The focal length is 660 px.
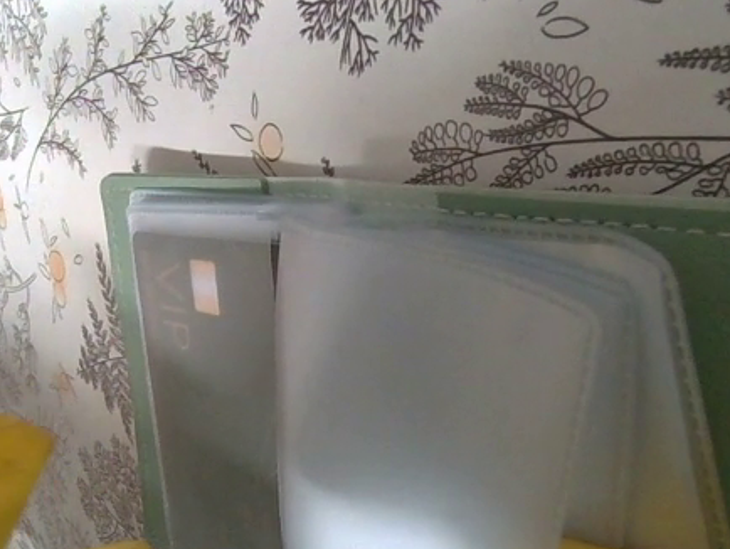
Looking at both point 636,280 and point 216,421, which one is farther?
point 216,421

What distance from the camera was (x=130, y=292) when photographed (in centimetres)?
15.5

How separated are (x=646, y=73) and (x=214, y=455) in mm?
113

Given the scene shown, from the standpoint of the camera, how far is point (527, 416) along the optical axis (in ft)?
0.27

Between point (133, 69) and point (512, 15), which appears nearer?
point (512, 15)

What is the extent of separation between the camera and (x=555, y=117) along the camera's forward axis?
0.09 metres

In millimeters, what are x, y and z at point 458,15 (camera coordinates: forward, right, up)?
(97, 13, 37)

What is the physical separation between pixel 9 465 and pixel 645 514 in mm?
139

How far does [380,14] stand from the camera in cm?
10.6

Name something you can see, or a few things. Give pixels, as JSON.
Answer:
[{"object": "loose clear sleeve page", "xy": [433, 470]}]

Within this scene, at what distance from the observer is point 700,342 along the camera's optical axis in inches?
2.96

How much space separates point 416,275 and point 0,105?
0.21m

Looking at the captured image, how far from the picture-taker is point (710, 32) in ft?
0.25

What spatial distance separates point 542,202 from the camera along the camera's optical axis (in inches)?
3.40

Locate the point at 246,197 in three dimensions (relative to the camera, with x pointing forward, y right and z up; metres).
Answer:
(0.123, -0.022, 0.014)

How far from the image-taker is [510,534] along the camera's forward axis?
3.37 inches

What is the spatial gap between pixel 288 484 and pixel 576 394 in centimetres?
5.7
